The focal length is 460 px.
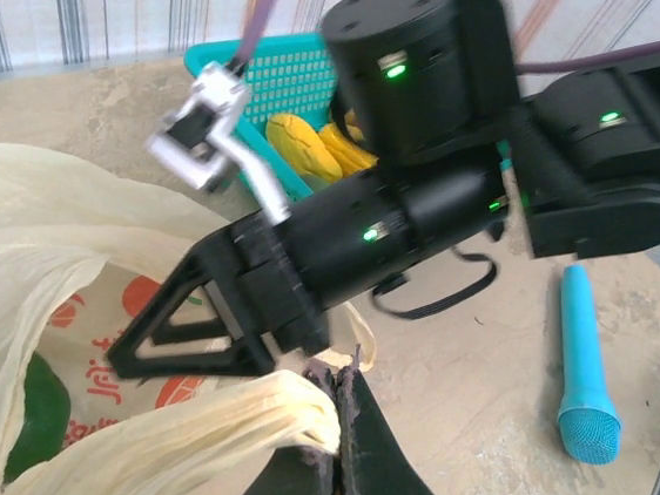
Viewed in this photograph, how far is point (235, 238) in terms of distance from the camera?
188mm

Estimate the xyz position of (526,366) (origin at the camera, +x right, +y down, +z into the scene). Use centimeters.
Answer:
(19.6, 11.9, 45.9)

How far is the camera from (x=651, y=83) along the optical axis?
18.7 cm

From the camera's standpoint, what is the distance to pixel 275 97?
538 mm

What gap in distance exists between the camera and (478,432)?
39.7 cm

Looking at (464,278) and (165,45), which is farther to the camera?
(165,45)

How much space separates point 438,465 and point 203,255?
11.10 inches

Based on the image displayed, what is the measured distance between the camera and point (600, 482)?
1.325 feet

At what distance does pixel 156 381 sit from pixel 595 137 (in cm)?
31.3

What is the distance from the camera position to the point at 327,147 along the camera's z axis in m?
0.511

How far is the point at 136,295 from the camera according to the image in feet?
1.221

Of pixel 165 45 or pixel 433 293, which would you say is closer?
pixel 433 293

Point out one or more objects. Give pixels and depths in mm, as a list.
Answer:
- plastic bag [98,235]: 278 mm

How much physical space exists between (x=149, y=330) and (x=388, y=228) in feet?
0.385

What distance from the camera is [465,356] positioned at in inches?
17.44

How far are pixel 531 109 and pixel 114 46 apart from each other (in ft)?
1.838

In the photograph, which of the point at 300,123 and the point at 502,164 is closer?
the point at 502,164

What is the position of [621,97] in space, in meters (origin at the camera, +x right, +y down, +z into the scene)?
(0.119, -0.061, 0.183)
